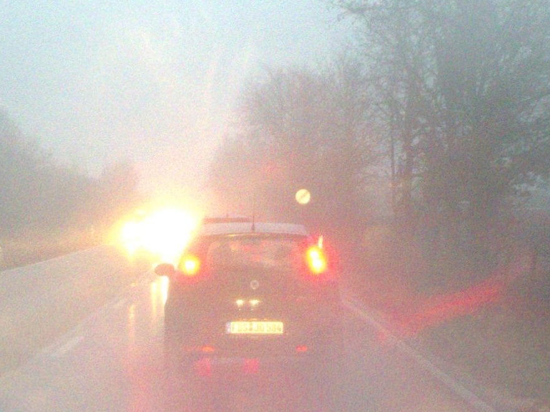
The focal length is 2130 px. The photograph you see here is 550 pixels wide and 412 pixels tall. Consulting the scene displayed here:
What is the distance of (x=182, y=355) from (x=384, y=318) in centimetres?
179

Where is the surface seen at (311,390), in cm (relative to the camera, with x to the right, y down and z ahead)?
(32, 160, 1861)

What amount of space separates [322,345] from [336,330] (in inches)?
7.1

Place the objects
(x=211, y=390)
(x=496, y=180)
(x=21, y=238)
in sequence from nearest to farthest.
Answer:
(x=211, y=390), (x=496, y=180), (x=21, y=238)

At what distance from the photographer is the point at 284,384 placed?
60.9 ft

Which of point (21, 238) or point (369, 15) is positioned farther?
point (21, 238)

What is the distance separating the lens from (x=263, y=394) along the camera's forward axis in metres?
18.6

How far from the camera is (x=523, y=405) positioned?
56.9 feet

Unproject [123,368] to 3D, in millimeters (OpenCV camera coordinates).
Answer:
(-1296, 1381, 18239)

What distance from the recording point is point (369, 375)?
18665 mm

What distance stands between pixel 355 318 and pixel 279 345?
0.70 m

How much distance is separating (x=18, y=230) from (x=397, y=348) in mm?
44431

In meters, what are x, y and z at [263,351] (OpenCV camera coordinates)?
(-0.11, 1.26, 18.59)

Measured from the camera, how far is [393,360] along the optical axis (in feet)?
61.3

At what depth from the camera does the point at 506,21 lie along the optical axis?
46985mm

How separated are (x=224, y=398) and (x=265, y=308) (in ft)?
2.81

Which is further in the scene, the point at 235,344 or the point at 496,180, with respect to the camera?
the point at 496,180

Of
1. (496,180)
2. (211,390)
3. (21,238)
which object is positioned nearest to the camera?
(211,390)

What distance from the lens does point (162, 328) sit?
61.2 feet

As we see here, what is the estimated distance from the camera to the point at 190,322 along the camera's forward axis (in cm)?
1875

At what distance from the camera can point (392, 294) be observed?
1851cm

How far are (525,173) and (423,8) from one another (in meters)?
4.61

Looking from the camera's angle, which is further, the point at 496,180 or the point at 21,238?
the point at 21,238
